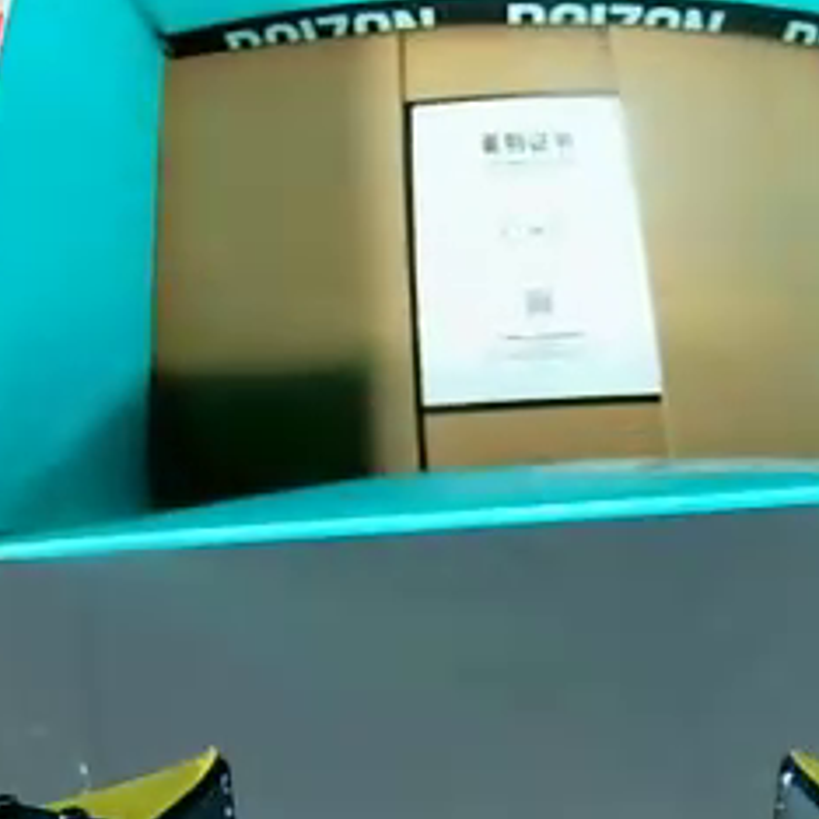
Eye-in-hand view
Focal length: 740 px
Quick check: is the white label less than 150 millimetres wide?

Yes.

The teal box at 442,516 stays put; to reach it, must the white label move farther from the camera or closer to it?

Closer.

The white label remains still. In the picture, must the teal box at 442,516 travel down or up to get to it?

Up.

